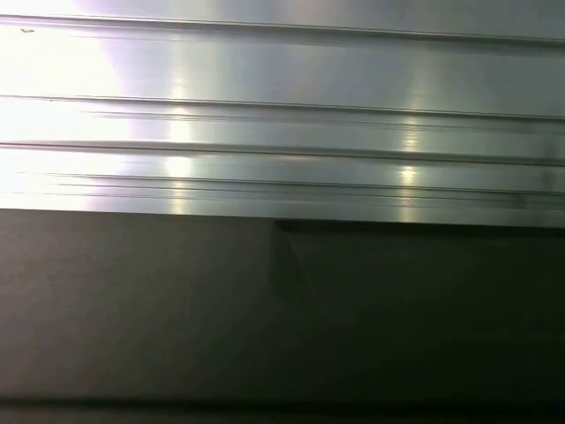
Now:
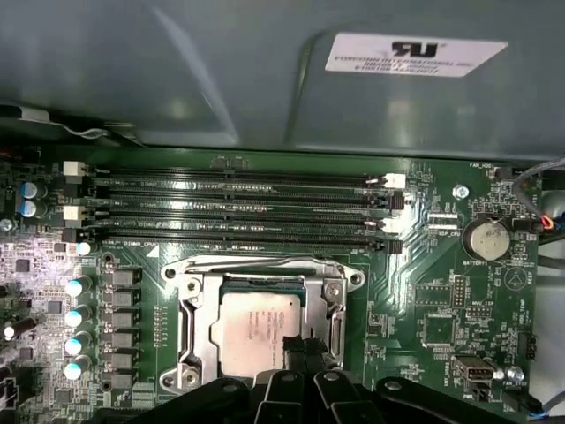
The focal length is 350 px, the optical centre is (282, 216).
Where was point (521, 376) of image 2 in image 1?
out of view
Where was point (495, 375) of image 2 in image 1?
out of view
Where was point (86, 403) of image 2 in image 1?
out of view
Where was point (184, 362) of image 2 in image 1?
out of view
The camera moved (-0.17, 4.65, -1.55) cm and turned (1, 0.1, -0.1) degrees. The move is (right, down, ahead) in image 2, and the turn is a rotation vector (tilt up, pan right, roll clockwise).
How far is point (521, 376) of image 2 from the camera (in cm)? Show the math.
Match in image 1: out of view, so can't triangulate
Estimated depth ≈ 18.1 cm
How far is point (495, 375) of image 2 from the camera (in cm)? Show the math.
Match in image 1: out of view, so can't triangulate
Estimated depth ≈ 16.9 cm
